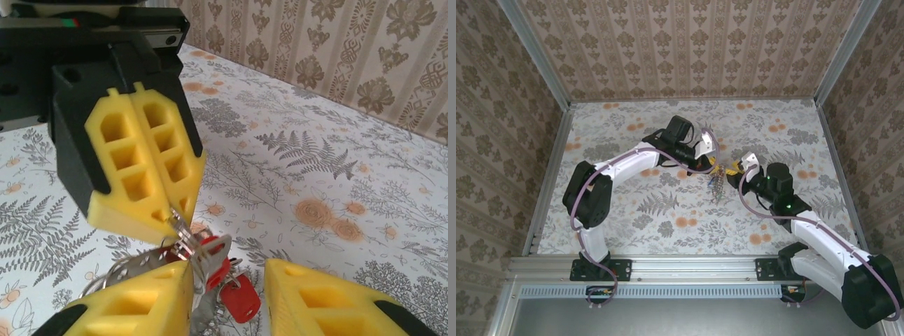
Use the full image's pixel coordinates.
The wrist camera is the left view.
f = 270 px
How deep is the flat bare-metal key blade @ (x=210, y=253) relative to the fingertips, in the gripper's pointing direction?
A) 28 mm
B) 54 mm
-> A
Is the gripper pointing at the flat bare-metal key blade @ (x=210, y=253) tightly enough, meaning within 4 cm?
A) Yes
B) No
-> A
